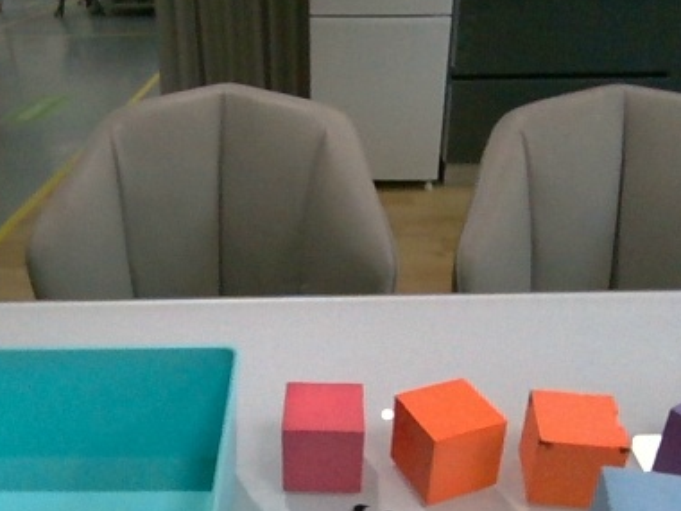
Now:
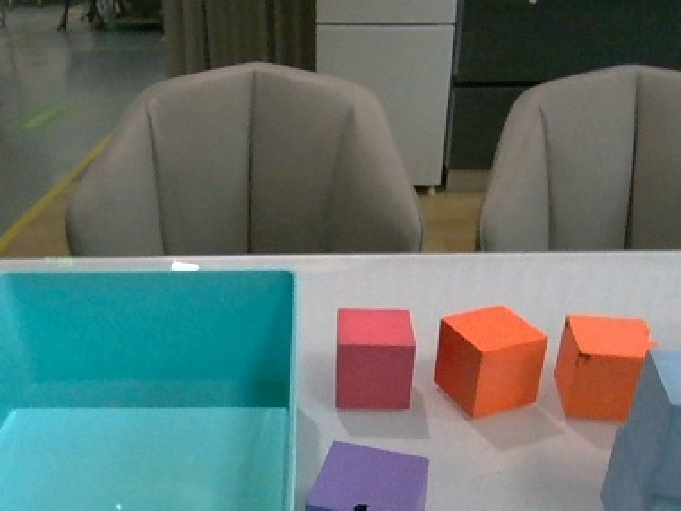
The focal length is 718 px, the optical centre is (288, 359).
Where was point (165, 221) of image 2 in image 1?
[132, 252]
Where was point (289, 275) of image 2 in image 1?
[230, 352]
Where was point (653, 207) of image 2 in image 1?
[640, 237]
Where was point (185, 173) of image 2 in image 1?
[152, 201]
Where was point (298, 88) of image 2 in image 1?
[268, 113]
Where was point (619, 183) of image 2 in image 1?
[605, 211]
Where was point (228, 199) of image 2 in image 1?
[197, 229]
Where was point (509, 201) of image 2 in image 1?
[488, 233]
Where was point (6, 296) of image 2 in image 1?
out of view
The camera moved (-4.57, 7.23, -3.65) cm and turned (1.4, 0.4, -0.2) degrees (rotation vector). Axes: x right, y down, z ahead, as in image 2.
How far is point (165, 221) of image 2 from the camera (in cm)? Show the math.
Same point in image 1: (132, 252)
Lens distortion: small
With the camera's turn undone = (132, 252) rotated by (-1.4, -0.4, 0.2) degrees = (128, 269)
Parallax in y = 269 - 221 = 48 px
Pixels from centre = 269 - 359 = -90 px
Depth = (focal length * move down - pixels from centre * move ahead) / parallax = (718 * 7.23 - (-90) * (-3.65)) / 48 = (5191.14 - 328.5) / 48 = 4862.64 / 48 = 101.3 cm
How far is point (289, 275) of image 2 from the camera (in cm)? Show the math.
Same point in image 1: (230, 352)
Lens distortion: small
With the camera's turn undone = (230, 352) rotated by (-1.4, -0.4, 0.2) degrees = (225, 369)
Parallax in y = 369 - 275 = 94 px
Pixels from centre = 369 - 359 = 10 px
Depth = (focal length * move down - pixels from centre * move ahead) / parallax = (718 * 7.23 - 10 * (-3.65)) / 94 = (5191.14 - (-36.5)) / 94 = 5227.64 / 94 = 55.6 cm
